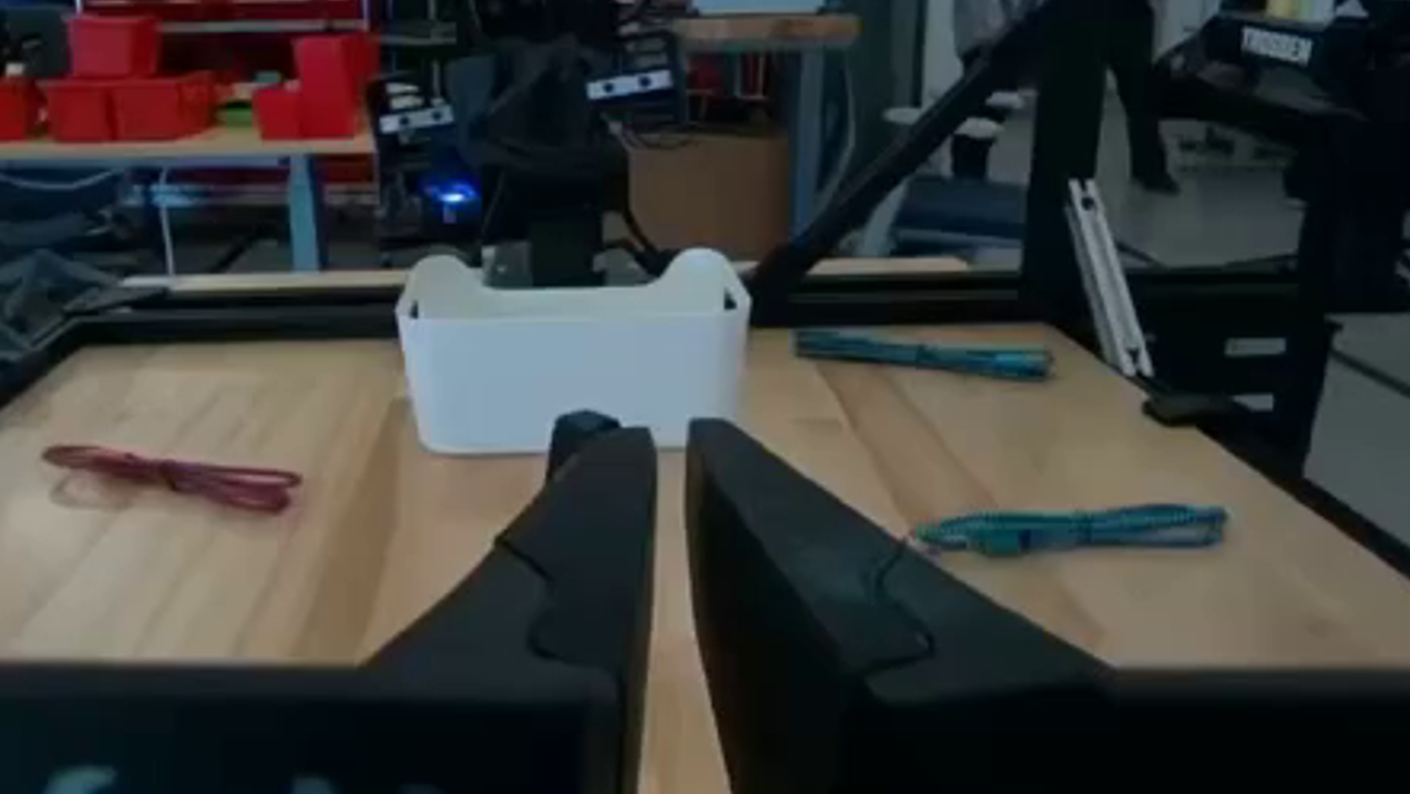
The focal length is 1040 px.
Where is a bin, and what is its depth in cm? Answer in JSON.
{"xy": [569, 352], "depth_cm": 55.0}
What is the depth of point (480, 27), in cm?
58.3
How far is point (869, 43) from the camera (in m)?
2.79
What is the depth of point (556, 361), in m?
0.55
